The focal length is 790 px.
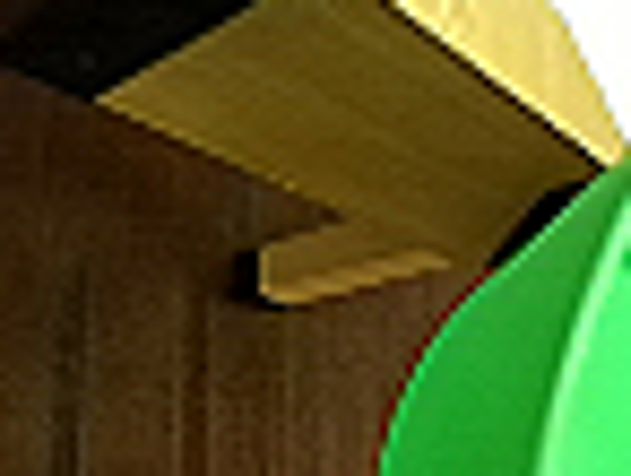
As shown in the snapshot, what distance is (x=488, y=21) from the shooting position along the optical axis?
1.076 feet

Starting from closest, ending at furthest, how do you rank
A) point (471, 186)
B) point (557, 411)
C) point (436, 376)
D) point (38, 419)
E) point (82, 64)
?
point (557, 411) → point (436, 376) → point (82, 64) → point (471, 186) → point (38, 419)

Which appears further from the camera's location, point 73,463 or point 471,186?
point 73,463

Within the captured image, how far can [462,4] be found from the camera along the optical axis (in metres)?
0.312

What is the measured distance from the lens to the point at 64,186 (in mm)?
1090

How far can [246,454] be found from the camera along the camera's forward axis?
4.045 ft

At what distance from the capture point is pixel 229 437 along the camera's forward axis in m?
1.214

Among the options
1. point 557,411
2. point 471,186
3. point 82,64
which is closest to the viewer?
point 557,411

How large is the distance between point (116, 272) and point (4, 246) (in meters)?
0.171

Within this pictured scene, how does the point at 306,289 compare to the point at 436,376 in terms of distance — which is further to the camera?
the point at 306,289

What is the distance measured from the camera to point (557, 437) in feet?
0.320

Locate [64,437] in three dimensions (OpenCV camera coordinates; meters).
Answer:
(-0.332, 0.264, 1.013)

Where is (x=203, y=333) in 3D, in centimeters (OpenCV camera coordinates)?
(-17.7, 14.9, 121.7)

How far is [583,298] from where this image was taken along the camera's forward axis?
0.102m

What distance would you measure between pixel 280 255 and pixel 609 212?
110.5 cm

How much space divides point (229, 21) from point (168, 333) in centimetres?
93.8

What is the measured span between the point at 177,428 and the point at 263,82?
3.006 ft

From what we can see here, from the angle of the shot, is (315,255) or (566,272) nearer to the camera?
(566,272)

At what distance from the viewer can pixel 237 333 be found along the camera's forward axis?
1271 mm

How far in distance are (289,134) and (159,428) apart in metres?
0.859

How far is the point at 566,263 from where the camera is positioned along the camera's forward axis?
11.3 centimetres

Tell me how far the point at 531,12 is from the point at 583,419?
230mm

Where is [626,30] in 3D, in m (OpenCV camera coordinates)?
(0.195, -0.130, 0.514)
